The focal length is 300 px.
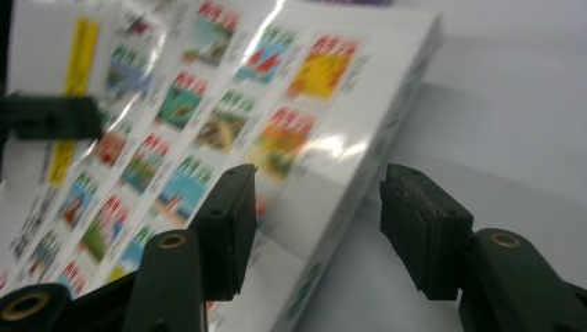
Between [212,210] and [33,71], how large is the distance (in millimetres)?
190

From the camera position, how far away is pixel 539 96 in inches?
4.64

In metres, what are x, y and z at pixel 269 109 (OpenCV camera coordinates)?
(-0.011, -0.026, 0.141)

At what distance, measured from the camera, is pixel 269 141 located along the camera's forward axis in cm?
13.6

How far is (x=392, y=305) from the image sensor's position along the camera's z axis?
0.117 meters

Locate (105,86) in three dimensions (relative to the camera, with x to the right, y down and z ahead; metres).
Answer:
(-0.116, -0.050, 0.186)

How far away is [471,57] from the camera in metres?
0.136

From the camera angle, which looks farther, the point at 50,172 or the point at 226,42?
the point at 50,172

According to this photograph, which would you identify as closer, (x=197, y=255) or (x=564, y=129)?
(x=197, y=255)

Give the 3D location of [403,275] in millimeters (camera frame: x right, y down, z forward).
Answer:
(44, 43, 119)

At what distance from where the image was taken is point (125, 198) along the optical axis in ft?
0.561

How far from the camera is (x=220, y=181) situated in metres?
0.088

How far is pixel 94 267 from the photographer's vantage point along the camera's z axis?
0.553ft

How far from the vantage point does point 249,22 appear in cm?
15.8

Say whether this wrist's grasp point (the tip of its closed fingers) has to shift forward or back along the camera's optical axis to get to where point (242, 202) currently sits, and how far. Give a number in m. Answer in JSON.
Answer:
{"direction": "back", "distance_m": 0.031}

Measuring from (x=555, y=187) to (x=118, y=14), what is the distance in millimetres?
232

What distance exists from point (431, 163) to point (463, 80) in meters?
0.042

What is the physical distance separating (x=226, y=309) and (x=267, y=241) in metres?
0.029

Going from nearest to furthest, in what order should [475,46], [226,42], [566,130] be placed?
[566,130] → [475,46] → [226,42]

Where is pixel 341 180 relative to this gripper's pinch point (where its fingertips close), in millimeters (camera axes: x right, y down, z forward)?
(10, -1, 3)

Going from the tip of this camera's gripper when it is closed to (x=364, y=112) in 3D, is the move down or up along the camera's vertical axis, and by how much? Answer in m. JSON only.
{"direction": "up", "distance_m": 0.028}

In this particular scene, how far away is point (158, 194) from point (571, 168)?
0.179m

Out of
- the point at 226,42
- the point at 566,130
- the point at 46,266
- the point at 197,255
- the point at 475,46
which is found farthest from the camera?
the point at 46,266

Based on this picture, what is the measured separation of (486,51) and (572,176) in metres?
0.064

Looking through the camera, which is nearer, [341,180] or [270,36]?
[341,180]

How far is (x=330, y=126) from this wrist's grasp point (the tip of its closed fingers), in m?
0.027

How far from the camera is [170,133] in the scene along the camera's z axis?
0.548ft
